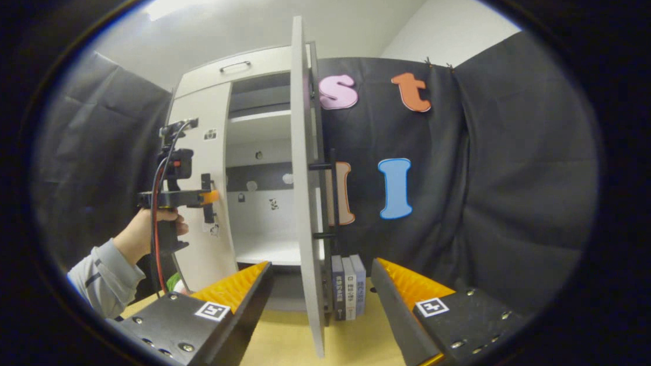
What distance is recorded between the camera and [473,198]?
2.297ft

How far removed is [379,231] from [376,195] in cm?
19.3

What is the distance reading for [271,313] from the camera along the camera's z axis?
1.723ft

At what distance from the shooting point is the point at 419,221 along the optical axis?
796 millimetres

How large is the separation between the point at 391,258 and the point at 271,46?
1.159 meters

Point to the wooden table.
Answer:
(354, 350)

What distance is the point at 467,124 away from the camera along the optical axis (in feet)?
2.354

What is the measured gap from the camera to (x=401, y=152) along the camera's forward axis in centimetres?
78.7

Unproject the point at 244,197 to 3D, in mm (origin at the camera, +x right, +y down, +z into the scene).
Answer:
(-318, 62, 685)

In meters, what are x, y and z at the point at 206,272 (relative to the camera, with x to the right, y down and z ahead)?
(-0.379, 0.325, 0.448)

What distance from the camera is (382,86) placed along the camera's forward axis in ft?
2.558

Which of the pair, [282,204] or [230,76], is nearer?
[230,76]

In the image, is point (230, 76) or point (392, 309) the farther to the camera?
point (230, 76)

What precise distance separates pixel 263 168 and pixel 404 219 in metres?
0.671

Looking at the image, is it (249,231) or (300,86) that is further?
(249,231)

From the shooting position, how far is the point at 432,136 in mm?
774

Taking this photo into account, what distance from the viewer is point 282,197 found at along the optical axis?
68.5cm

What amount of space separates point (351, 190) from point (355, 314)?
59.5cm
